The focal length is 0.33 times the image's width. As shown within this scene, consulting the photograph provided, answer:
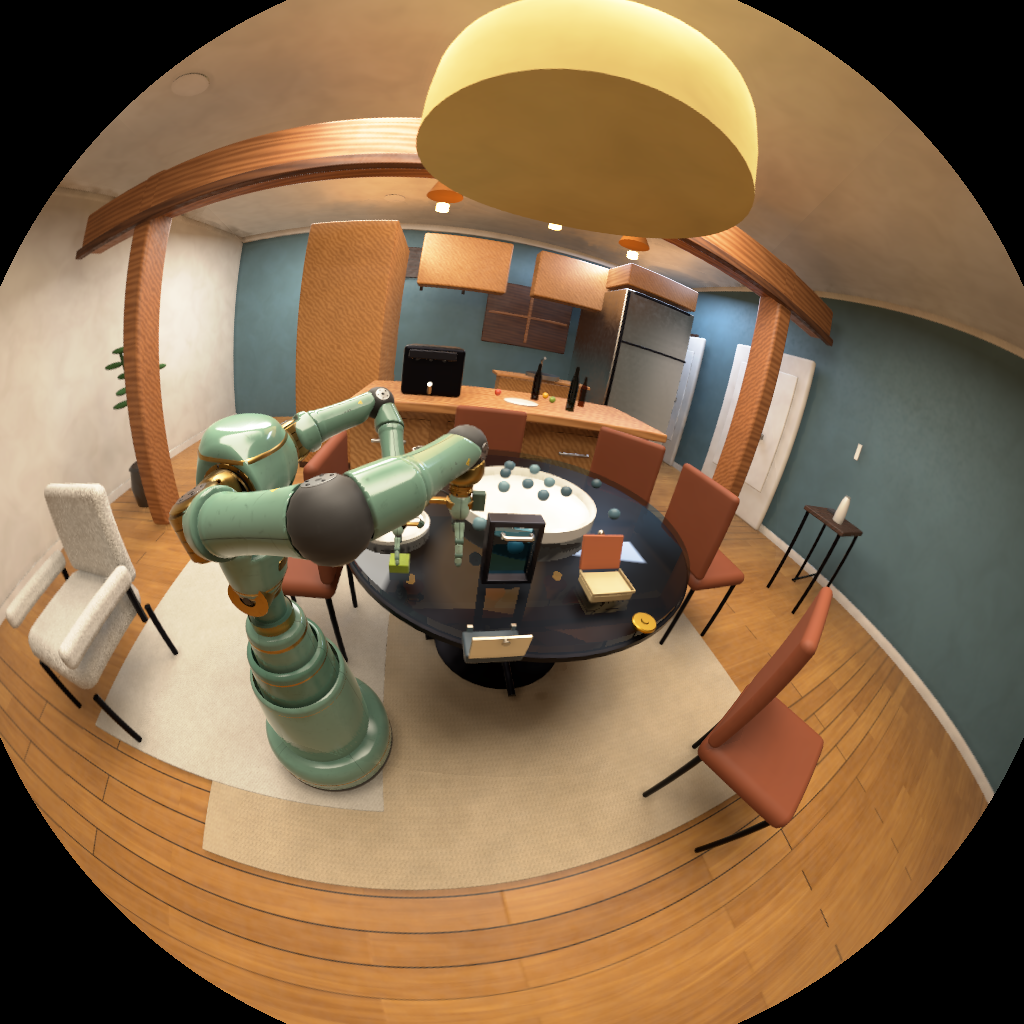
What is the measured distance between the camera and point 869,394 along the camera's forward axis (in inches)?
73.16

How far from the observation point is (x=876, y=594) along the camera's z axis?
1.811 metres

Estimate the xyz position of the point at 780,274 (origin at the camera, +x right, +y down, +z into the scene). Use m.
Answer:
(2.243, -1.984, 1.666)

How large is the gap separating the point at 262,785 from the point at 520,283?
5.891 meters

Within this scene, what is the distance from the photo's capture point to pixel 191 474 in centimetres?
245.6

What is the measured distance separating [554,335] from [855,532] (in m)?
4.805

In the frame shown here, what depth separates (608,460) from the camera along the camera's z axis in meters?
1.991

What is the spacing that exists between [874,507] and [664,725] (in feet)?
10.188

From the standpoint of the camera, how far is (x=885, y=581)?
172.8 centimetres

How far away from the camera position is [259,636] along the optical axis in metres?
0.587

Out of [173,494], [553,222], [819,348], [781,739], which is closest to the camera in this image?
[781,739]

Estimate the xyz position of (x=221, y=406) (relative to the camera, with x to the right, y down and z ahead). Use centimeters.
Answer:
(-461.9, -167.7, 376.9)

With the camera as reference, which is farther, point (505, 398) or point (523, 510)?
point (505, 398)

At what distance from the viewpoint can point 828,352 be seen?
2262mm

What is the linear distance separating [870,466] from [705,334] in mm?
3305

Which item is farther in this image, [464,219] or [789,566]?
[464,219]

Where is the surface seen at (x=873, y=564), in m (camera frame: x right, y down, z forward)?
(3.533, 0.513, 1.893)

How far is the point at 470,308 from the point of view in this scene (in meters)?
4.428

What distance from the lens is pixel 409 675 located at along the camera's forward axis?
1.322 metres

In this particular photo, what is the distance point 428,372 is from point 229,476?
6.305 ft

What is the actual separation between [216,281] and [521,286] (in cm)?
472.1

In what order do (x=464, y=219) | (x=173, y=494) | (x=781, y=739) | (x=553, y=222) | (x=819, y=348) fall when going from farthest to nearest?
1. (x=464, y=219)
2. (x=819, y=348)
3. (x=173, y=494)
4. (x=553, y=222)
5. (x=781, y=739)

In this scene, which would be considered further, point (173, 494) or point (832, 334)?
point (832, 334)
